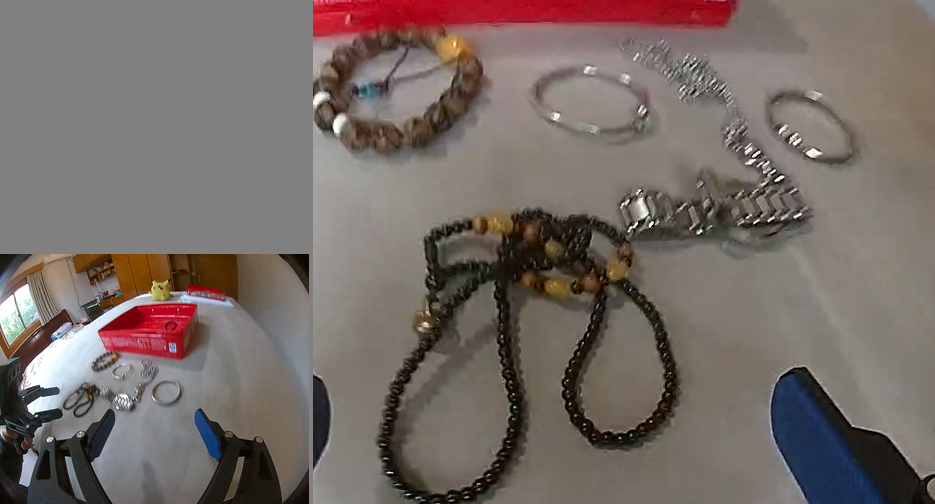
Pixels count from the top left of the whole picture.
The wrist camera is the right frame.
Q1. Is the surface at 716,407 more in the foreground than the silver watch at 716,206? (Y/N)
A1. Y

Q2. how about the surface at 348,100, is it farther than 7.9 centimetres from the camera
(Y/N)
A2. Y

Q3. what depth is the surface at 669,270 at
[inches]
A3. 7.4 inches

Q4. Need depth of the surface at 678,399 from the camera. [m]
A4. 0.161 metres

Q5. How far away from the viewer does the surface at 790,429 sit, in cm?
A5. 10.6 centimetres

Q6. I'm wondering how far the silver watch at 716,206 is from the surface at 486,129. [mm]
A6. 92 millimetres

